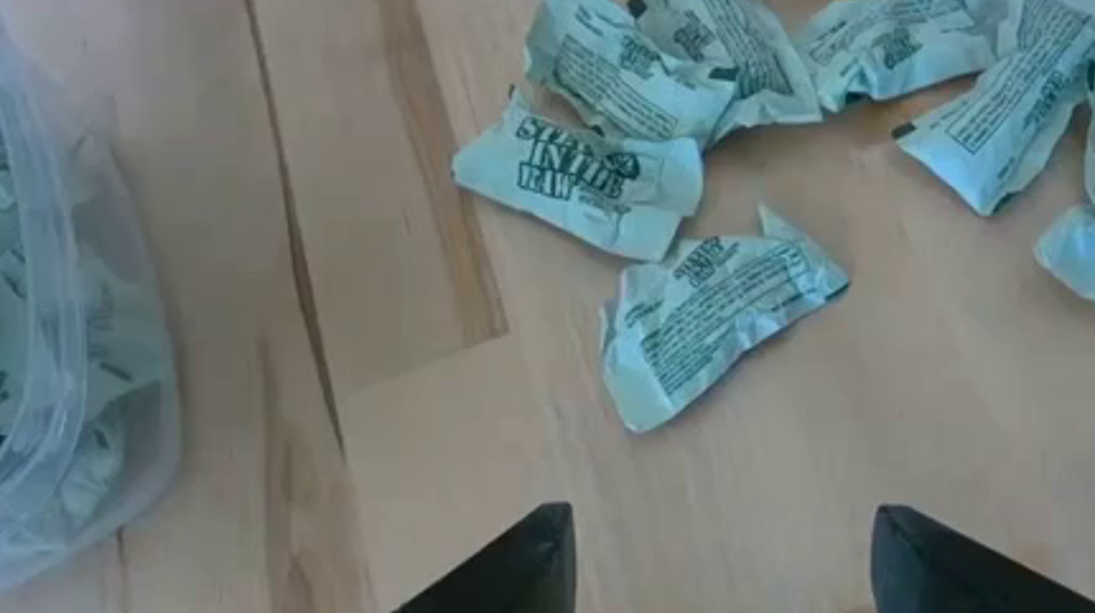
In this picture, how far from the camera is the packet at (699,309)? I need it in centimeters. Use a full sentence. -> Relative to the camera, the packet at (699,309) sits at a depth of 17.0 centimeters.
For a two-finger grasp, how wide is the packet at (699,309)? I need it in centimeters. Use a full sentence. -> From the image, the width of the packet at (699,309) is estimated at 2.6 centimeters.
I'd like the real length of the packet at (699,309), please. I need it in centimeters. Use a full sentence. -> Judging from the image, the packet at (699,309) is about 5.1 centimeters long.
